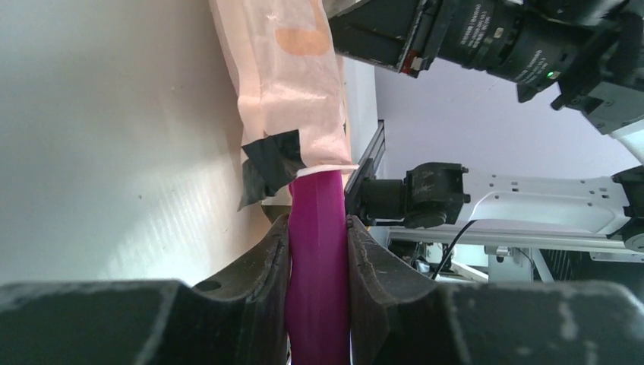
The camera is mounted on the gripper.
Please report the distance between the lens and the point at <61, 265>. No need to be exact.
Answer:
Approximately 10cm
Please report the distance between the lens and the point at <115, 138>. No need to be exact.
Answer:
Approximately 12cm
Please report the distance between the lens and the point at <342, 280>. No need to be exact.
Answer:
Approximately 11cm
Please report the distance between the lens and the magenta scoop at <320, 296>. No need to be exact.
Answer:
Approximately 11cm
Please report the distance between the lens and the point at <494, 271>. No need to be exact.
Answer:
Approximately 110cm
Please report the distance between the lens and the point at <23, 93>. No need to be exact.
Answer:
Approximately 9cm
